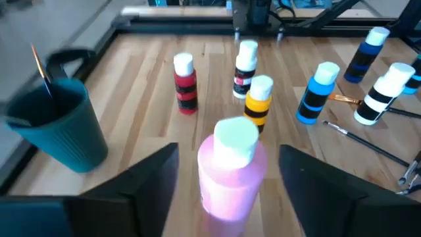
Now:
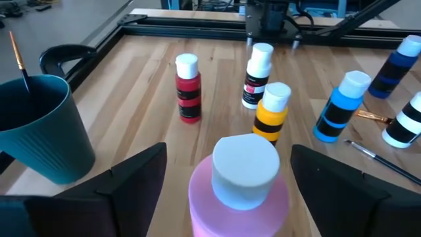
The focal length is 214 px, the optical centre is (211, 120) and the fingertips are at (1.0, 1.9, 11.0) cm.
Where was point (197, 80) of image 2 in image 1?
[193, 76]
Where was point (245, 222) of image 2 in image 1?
[239, 175]
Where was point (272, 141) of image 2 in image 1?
[259, 125]
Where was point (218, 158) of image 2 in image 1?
[221, 135]
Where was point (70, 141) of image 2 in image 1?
[89, 135]
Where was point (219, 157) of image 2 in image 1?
[221, 134]
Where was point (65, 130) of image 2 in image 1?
[86, 126]
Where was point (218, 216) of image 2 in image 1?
[222, 175]
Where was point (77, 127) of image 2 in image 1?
[93, 124]
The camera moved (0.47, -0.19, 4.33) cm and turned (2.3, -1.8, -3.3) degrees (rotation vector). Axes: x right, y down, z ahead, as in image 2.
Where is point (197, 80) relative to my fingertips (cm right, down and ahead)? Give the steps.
Same point in image 1: (193, 76)
Lens distortion: small
Corrected for the turn = (193, 76) rotated by (-2.3, 1.8, 3.3) degrees = (202, 84)
Disparity in x = 202 − 197 = 5 px, too small to triangulate
Depth by eye ≈ 27.4 cm
Right of the camera = (x − centre x) × depth / focal length = (197 − 211) × 27.4 / 214 = -1.8 cm
Down from the camera = (y − centre y) × depth / focal length = (80 − 120) × 27.4 / 214 = -5.1 cm
From the fingertips = (right, down, depth) − fingertips = (-1.8, -5.1, 27.4) − (1.0, 1.9, 11.0) = (-2.8, -7.0, 16.4) cm
Would the fingertips close on that exact spot? no
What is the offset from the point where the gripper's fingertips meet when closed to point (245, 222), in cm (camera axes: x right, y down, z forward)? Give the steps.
Same point in image 1: (239, 175)
Lens distortion: small
Corrected for the turn = (239, 175) rotated by (-2.3, 1.8, 3.3) degrees = (243, 186)
Disparity in y = 186 − 222 = -36 px
Pixels from centre = 186 − 120 = 66 px
Depth = (focal length × move down − pixels from centre × move ahead) / disparity = (214 × (-0.19) − 66 × 4.33) / (-36) = (-40.66 − 285.78) / (-36) = -326.44 / (-36) = 9.1 cm
Right of the camera = (x − centre x) × depth / focal length = (245 − 211) × 9.1 / 214 = 1.4 cm
Down from the camera = (y − centre y) × depth / focal length = (222 − 120) × 9.1 / 214 = 4.3 cm
From the fingertips = (right, down, depth) − fingertips = (1.4, 4.3, 9.1) − (1.0, 1.9, 11.0) = (0.4, 2.4, -1.9) cm
Would the fingertips close on that exact spot? maybe
